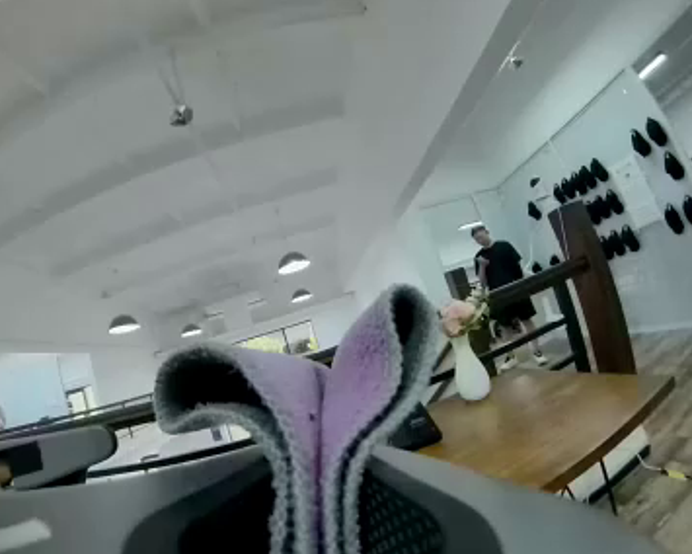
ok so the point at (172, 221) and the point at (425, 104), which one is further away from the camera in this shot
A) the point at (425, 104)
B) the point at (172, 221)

B)

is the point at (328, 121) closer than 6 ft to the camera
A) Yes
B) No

B)

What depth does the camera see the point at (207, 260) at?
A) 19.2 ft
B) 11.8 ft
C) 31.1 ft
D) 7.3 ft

A)

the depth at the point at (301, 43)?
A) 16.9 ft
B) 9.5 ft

B)

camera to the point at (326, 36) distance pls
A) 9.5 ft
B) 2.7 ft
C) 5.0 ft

A)

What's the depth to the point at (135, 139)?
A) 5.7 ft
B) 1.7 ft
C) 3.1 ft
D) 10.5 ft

D)

